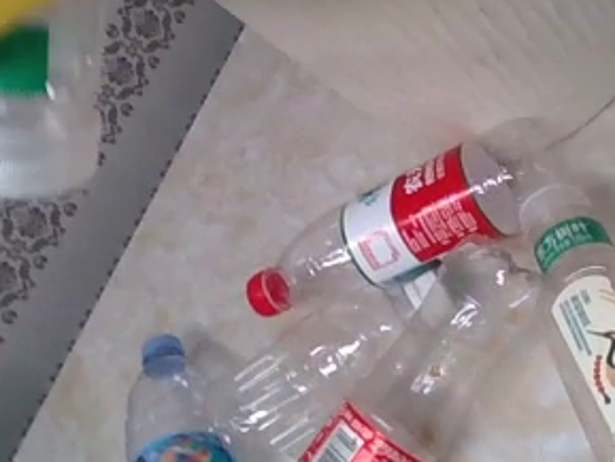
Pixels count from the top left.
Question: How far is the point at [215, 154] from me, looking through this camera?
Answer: That's 79.7 cm.

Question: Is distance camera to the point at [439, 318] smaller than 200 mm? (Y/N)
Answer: N

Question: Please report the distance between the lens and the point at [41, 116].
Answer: 22.3 cm.

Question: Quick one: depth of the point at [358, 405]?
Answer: It's about 45.9 cm away.

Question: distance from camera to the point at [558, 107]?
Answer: It's roughly 50.0 cm from the lens.

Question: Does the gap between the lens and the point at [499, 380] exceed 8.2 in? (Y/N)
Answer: Y

